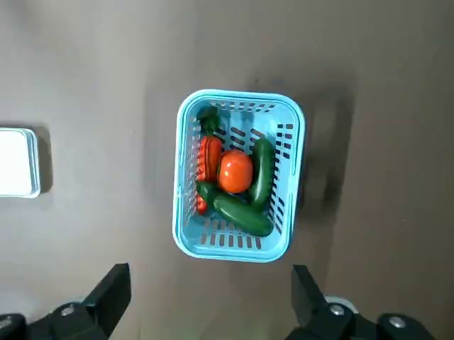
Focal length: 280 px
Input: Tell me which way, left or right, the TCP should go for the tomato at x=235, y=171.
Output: right
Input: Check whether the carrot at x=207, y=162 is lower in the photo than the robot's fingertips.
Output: no
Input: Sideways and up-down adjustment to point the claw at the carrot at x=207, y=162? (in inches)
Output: left: 1.3, up: 1.0
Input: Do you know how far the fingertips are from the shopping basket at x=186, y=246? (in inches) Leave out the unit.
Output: 12.7
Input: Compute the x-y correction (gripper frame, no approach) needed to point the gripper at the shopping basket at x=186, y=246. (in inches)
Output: left: 2.5, down: 4.2
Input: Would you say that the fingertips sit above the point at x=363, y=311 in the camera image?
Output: yes
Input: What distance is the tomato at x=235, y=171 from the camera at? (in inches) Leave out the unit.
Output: 20.2
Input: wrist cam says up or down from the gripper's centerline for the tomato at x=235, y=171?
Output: up
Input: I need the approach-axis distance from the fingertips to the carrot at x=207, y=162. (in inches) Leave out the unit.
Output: 15.7
